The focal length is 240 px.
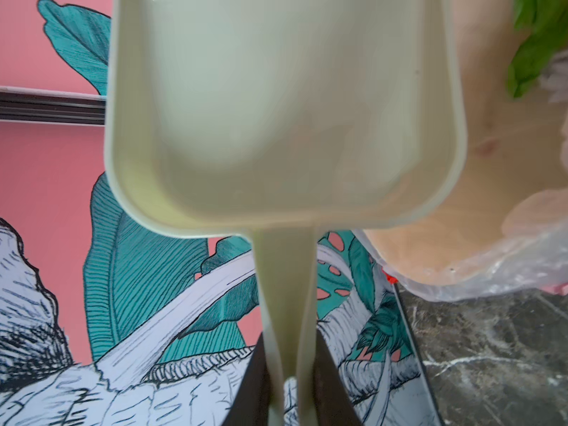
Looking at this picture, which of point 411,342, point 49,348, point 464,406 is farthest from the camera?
point 411,342

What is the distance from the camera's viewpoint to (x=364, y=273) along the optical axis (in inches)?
21.29

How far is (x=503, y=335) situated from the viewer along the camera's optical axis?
32.5cm

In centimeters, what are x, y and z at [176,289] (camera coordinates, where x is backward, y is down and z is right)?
(-40.1, 11.6, -17.5)

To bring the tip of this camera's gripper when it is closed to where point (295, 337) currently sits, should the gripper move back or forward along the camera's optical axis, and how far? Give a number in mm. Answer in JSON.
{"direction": "back", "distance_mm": 21}

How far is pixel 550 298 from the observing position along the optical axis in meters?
0.279

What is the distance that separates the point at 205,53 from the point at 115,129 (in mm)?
48

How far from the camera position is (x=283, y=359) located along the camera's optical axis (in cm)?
7.4

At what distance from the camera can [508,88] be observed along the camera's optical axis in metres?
0.291

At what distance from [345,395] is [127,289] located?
410 mm

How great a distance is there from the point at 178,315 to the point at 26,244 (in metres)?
0.232

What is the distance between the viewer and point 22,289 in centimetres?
33.7

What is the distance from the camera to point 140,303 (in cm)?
37.7

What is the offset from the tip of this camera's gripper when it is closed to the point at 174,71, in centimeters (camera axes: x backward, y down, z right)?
(-0.7, -10.5, -4.9)

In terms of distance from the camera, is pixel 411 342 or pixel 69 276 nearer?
pixel 69 276

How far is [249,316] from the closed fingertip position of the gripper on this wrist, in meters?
0.356

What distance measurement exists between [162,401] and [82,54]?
0.501m

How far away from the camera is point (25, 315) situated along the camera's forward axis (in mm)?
329

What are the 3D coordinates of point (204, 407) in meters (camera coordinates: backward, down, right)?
(-0.361, 0.265, -0.116)

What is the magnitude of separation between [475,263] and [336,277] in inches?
16.52

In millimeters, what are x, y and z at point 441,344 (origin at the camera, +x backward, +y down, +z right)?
(-410, 211, 272)

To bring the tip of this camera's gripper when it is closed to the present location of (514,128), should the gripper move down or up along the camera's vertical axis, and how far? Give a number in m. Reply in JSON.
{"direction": "up", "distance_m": 0.149}

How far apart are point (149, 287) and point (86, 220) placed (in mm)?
143

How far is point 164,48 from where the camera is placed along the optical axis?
0.102 m

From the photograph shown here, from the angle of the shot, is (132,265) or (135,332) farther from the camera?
(132,265)

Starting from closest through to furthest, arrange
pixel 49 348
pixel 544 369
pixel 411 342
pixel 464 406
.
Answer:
pixel 544 369 → pixel 49 348 → pixel 464 406 → pixel 411 342
